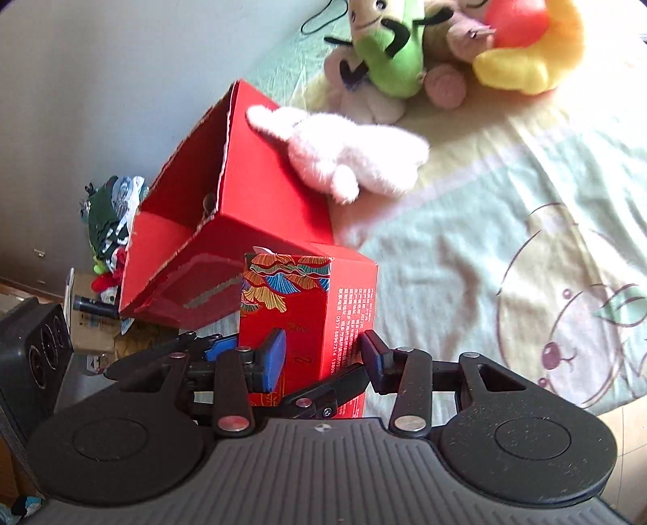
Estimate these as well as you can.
Taking depth into account, pixel (126, 159) and pixel (410, 153) are 911 mm apart.
From the camera, pixel (410, 153) is more distant than pixel (542, 277) by 73 mm.
Looking at pixel (126, 159) and pixel (540, 131), the one further back is pixel (126, 159).
Relative to the camera, pixel (76, 140) sits at a depth of 640 mm.
Pixel (249, 327) appears at a camera distance of 134 mm.
The actual distance between pixel (475, 223) and pixel (76, 140) is close to 1041 mm.
